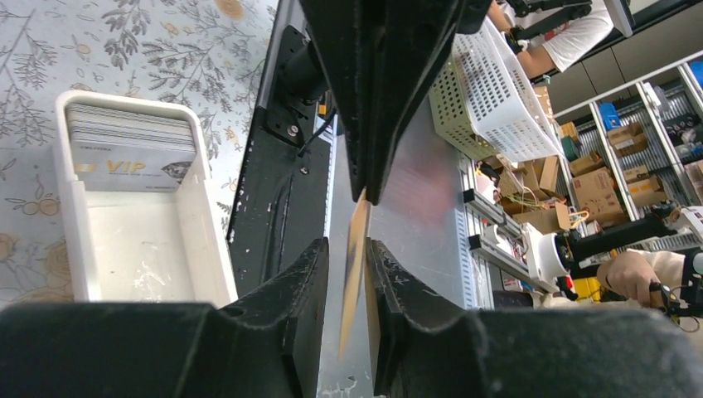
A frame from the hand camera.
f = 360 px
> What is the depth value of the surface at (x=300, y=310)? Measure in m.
approx. 0.075 meters
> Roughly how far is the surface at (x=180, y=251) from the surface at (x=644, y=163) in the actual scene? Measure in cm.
approx. 405.6 centimeters
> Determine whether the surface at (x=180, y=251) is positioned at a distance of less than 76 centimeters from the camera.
yes
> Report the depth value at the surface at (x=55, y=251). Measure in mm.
approx. 258 millimeters
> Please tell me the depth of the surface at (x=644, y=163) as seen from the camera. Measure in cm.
approx. 321.3 centimeters
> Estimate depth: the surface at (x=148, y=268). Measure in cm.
approx. 29.4 centimeters
